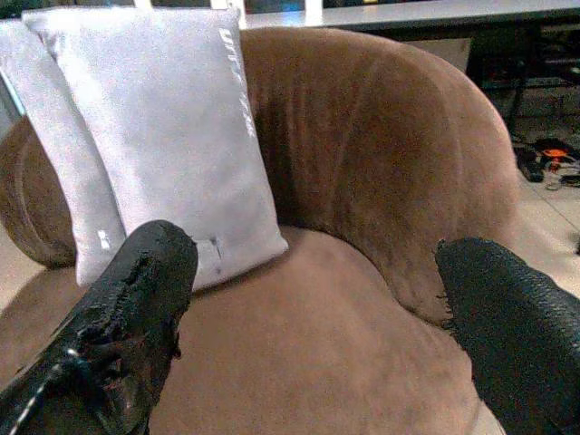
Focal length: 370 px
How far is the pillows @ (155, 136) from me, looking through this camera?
48.1 cm.
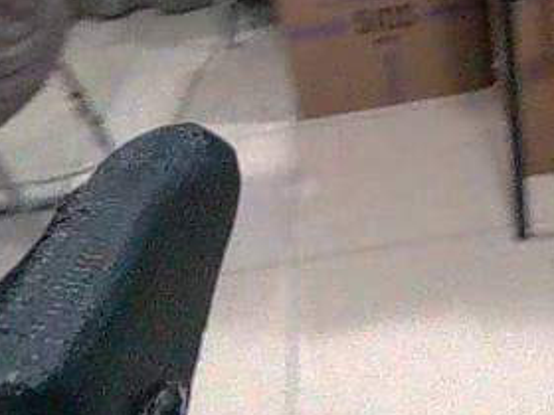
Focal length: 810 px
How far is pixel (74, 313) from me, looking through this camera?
6.8 cm.
